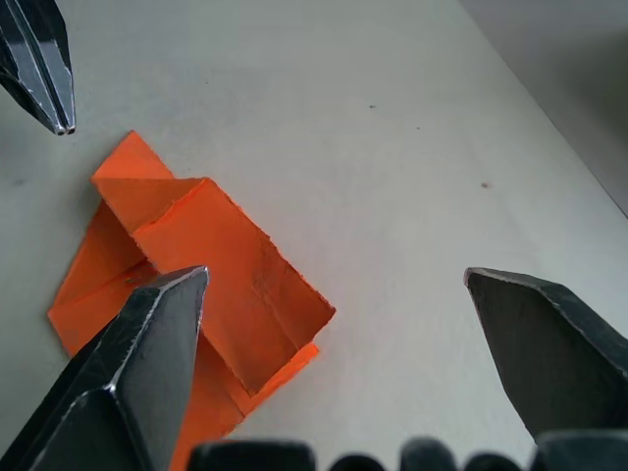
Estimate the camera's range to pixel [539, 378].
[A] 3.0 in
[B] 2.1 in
A
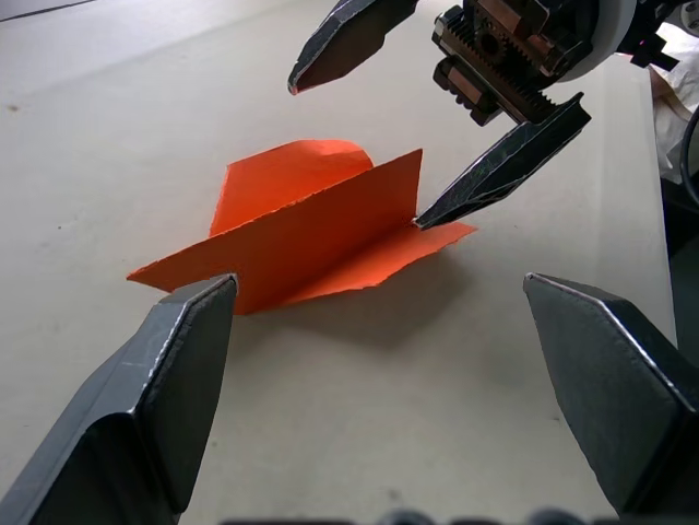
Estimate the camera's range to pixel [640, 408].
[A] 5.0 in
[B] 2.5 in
B
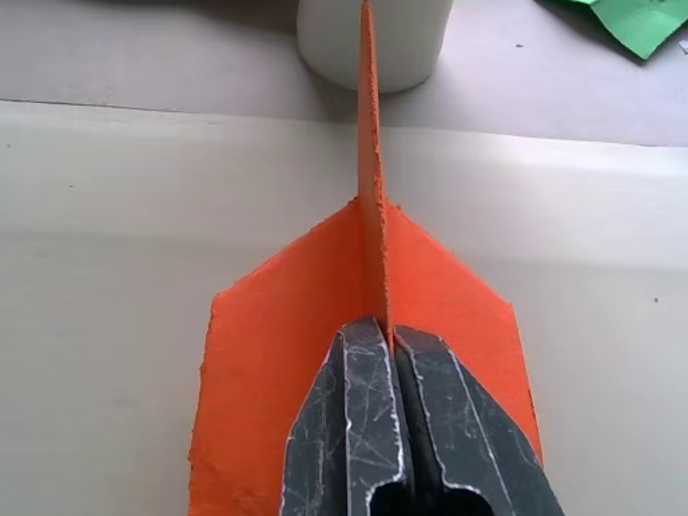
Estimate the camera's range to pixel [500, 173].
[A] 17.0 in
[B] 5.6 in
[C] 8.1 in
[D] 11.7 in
C
